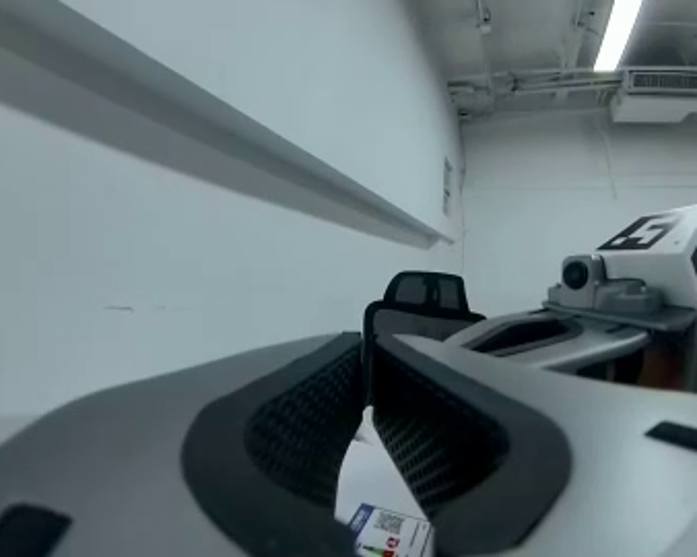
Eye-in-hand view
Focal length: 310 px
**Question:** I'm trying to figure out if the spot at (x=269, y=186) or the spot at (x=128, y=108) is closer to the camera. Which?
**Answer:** spot at (x=128, y=108)

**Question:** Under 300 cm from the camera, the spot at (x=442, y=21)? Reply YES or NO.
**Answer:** YES.

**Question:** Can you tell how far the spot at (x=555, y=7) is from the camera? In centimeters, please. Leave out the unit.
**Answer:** 148.4

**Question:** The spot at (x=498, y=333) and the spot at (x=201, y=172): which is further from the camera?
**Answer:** spot at (x=201, y=172)

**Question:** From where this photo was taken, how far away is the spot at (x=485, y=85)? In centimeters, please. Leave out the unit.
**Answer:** 247.1

